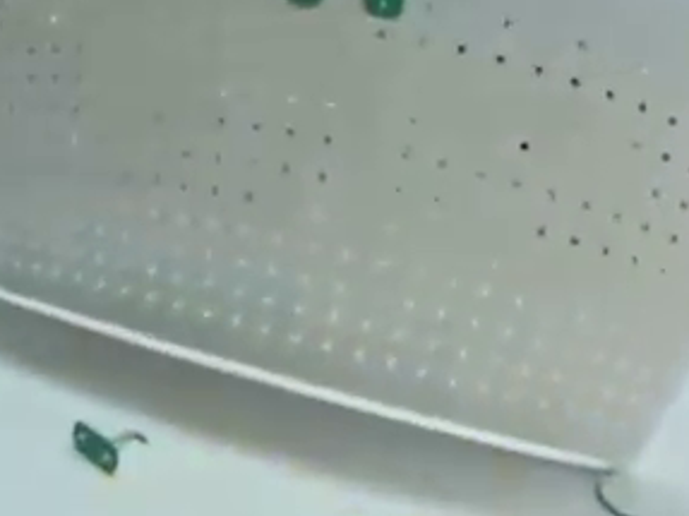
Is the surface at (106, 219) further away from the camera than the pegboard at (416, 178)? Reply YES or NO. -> YES.
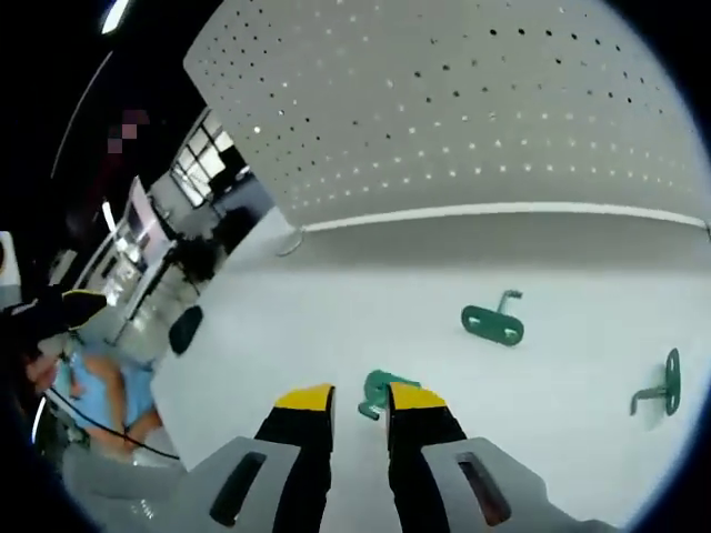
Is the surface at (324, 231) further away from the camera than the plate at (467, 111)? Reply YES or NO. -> YES.
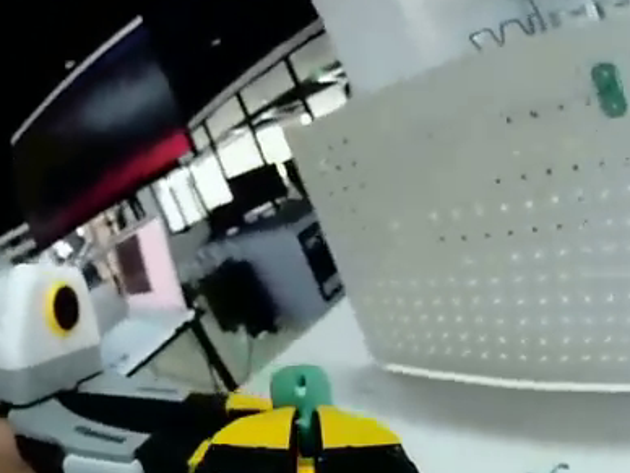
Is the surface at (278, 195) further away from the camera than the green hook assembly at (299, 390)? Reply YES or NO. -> YES.
